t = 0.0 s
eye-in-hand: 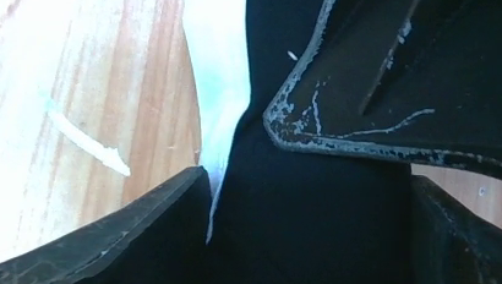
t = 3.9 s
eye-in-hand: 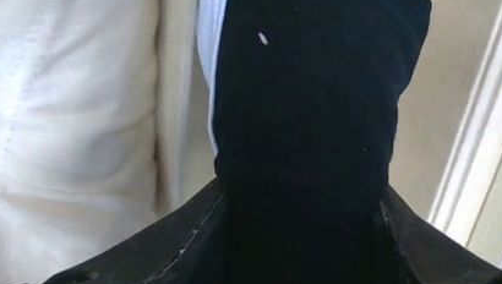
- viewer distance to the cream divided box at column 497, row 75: 0.193 meters.
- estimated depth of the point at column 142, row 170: 0.155 meters.
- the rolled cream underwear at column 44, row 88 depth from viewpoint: 0.124 meters.
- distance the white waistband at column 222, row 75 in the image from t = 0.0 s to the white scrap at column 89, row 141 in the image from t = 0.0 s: 0.045 meters.
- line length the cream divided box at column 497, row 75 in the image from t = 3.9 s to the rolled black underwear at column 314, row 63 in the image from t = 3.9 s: 0.113 meters.
